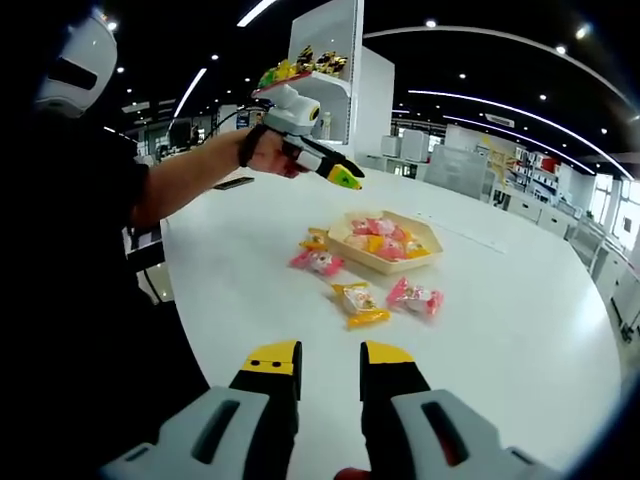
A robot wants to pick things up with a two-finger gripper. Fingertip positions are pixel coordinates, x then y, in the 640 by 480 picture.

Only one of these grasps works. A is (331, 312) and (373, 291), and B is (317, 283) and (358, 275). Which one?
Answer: A

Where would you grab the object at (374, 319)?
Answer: [[335, 311], [377, 299]]

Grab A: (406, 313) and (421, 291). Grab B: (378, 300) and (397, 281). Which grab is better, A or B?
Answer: A

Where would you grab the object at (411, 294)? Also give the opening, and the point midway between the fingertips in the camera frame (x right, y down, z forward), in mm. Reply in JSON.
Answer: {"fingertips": [[387, 290], [444, 307]], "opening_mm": 83, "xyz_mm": [114, 76, 251]}

